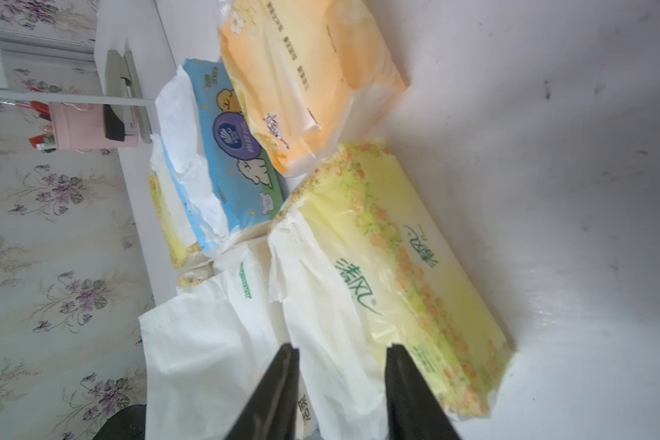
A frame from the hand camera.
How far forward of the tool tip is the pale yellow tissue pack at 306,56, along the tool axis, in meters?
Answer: Roughly 0.117 m ahead of the tips.
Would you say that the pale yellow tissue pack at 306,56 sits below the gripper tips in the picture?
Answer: No.
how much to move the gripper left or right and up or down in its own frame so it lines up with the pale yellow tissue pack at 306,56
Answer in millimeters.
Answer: Move the gripper 19 mm left and 80 mm up.
